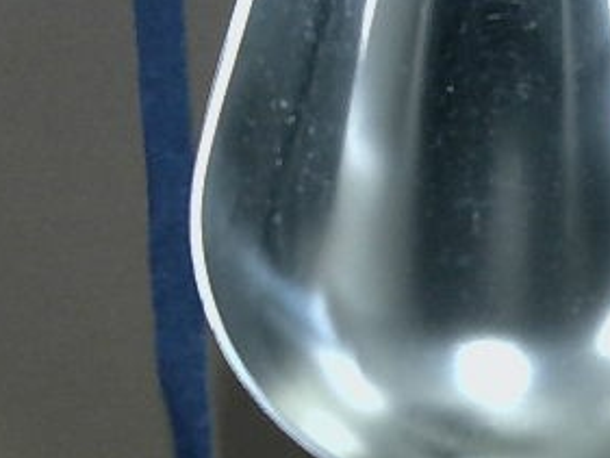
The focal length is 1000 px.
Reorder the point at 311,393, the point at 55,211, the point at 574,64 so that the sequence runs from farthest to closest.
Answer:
the point at 55,211
the point at 574,64
the point at 311,393

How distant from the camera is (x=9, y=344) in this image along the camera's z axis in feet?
0.666

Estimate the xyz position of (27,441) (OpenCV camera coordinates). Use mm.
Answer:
(-54, 41, 200)

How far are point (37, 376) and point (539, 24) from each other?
0.118 meters

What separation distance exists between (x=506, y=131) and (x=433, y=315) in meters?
0.037

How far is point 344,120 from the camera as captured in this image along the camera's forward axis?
0.185 m

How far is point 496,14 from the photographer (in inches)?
7.42

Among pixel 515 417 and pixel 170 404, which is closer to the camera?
pixel 515 417

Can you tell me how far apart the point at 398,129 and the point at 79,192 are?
66 millimetres

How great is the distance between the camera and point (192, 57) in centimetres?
20.7

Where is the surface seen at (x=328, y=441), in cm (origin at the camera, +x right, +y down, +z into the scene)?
(0.4, 3.3, 15.5)

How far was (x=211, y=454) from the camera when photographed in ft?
0.642

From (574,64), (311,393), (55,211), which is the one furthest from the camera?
(55,211)

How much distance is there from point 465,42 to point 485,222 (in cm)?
3.5

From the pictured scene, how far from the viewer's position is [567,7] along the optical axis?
18.7 cm

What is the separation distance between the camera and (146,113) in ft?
0.677

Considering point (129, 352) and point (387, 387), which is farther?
point (129, 352)

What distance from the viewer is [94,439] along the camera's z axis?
0.199 metres

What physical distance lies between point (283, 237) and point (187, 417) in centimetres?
4.5

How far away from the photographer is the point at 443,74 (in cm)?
18.7

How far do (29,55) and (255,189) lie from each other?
0.065m

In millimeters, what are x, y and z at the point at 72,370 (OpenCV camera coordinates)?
(-45, 28, 201)
